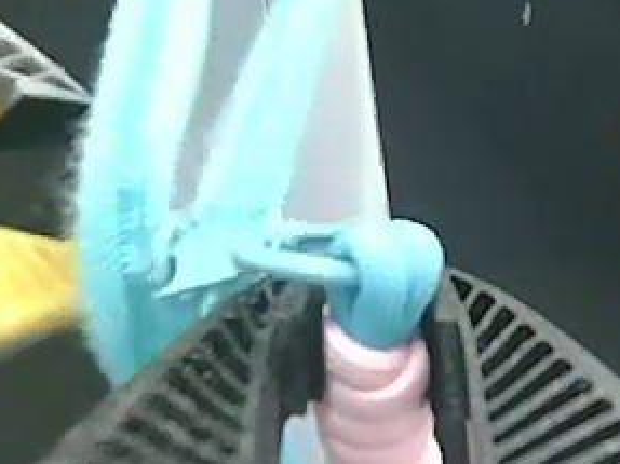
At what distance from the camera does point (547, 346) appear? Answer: Around 11.2 cm
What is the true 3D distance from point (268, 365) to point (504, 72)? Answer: Around 34.7 cm
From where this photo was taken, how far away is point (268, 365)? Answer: Around 11.1 cm
